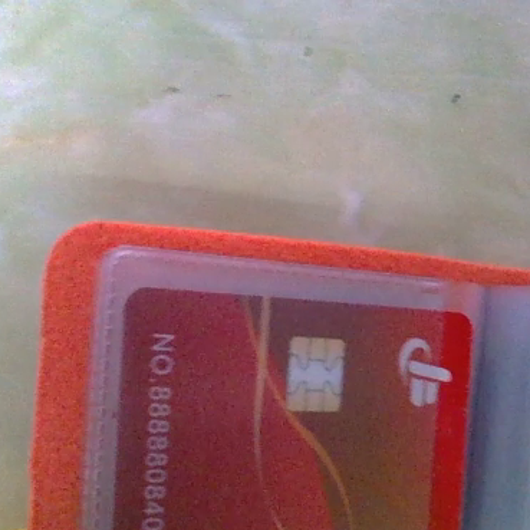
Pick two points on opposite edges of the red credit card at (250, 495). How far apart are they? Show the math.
True size ≈ 5.5 cm
Opposite edges: (115, 486), (460, 509)
Apparent size = √((460 - 115)² + (509 - 486)²) = 346 px
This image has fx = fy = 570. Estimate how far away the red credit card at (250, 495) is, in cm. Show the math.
Depth = focal length · true size / apparent size = 570 · 5.5 / 346 = 9.1 cm
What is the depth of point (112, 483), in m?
0.075
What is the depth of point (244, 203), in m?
0.098
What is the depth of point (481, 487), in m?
0.098
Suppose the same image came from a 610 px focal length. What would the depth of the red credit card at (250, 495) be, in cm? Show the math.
Depth = focal length · true size / apparent size = 610 · 5.5 / 346 = 9.7 cm
